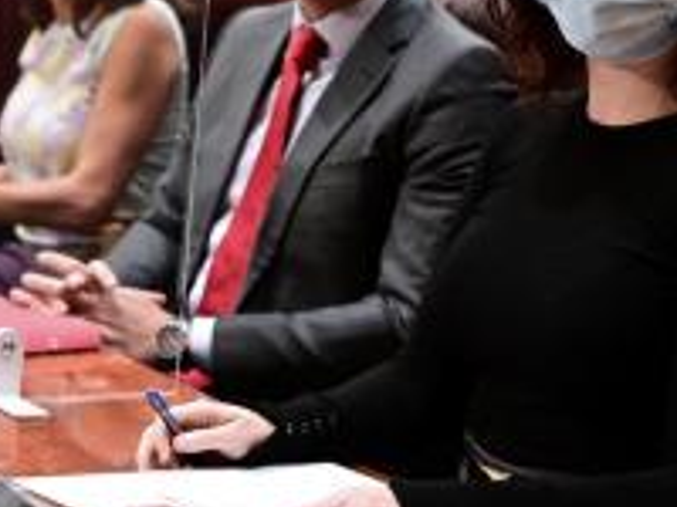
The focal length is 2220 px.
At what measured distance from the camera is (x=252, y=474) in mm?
1512

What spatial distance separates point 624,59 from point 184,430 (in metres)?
0.40

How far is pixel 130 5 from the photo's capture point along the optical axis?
1.83 metres

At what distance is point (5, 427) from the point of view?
5.20 ft

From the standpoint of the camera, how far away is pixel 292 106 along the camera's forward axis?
6.64 feet

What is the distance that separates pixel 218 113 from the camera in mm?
2124

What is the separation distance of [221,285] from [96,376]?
0.32 metres

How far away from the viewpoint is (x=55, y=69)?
6.30ft

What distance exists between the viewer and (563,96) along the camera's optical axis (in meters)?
1.67

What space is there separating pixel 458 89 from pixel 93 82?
1.04 ft

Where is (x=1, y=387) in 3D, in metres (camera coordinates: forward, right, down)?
(1.65, -0.25, 0.10)

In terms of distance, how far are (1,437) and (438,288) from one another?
0.34 metres

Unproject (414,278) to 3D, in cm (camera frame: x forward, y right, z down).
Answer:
(192, 6, 2)

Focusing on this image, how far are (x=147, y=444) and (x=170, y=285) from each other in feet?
1.92

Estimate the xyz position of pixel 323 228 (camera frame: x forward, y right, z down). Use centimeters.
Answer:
(197, -1, -2)

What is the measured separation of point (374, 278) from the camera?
1993 mm

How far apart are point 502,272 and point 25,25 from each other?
545 millimetres

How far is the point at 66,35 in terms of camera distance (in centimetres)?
189
